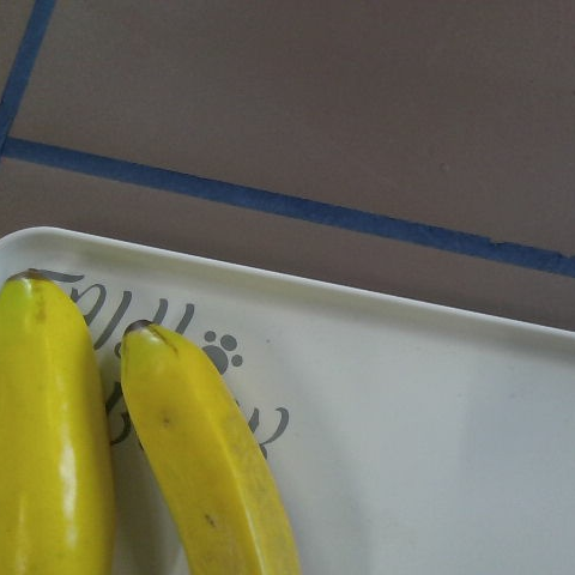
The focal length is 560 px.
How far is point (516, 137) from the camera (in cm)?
25.7
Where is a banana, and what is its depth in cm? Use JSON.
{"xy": [210, 467], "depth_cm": 19.9}
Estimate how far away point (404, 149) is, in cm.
25.7
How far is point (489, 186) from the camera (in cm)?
25.3
